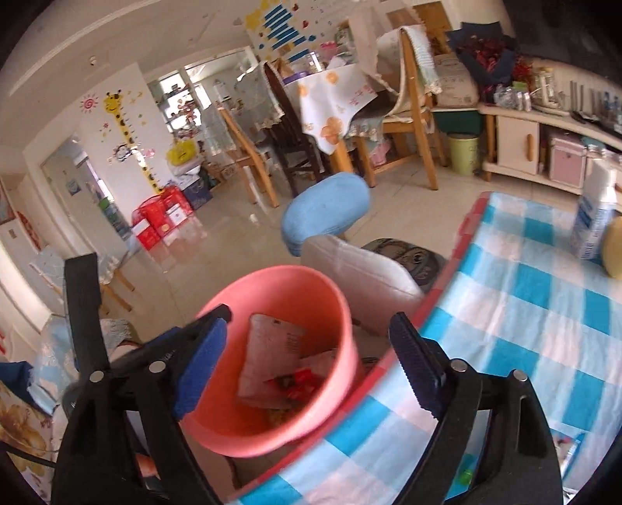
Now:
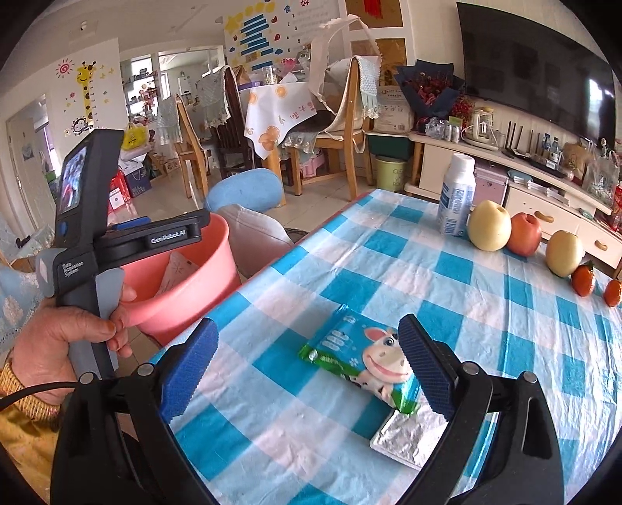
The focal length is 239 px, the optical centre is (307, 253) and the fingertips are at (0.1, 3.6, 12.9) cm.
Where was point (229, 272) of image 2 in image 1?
[352, 365]
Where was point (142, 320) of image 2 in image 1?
[243, 456]
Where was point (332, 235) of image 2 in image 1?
[473, 280]
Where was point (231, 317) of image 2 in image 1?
[366, 434]
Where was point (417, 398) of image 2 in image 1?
out of view
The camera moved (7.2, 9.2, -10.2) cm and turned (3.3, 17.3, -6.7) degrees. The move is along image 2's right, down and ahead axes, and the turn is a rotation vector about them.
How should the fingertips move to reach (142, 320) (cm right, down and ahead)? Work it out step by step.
In image 1: (243, 456)
Lens distortion: too large to triangulate
Depth by eye ≈ 20.6 cm
Right of the camera ≈ -17.9 cm
Down from the camera ≈ 7.3 cm
From the fingertips = (right, down, depth) − fingertips = (-17.9, 7.3, 20.6) − (0.1, 3.6, 12.9) = (-18.0, 3.7, 7.7) cm
Between the fingers? no
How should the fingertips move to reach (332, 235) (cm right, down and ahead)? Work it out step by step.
In image 1: (473, 280)
Lens distortion: too large to triangulate
Depth by eye ≈ 37.0 cm
Right of the camera = (x − centre x) × depth ÷ focal length = (332 − 307) × 37.0 ÷ 239 = 3.9 cm
Down from the camera = (y − centre y) × depth ÷ focal length = (235 − 253) × 37.0 ÷ 239 = -2.8 cm
From the fingertips = (right, down, depth) − fingertips = (3.9, -2.8, 37.0) − (0.1, 3.6, 12.9) = (3.8, -6.4, 24.1) cm
Between the fingers? no
